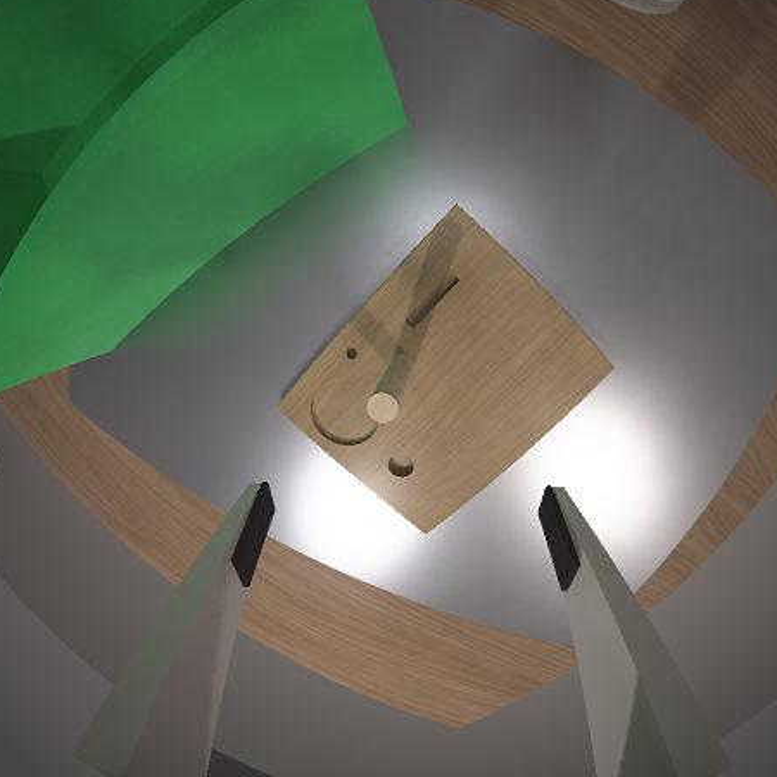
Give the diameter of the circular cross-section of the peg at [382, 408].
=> approximately 13 millimeters
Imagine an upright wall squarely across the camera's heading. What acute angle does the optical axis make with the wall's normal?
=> approximately 70°
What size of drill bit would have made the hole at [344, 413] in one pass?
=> approximately 43 millimeters
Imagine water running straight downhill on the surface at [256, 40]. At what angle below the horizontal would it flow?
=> approximately 90°
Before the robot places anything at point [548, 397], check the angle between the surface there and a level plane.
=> approximately 0°
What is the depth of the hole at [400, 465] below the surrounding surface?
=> approximately 6 millimeters
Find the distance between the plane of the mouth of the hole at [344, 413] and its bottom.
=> approximately 3 millimeters
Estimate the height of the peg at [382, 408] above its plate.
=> approximately 70 millimeters
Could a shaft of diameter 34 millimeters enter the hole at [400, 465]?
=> no
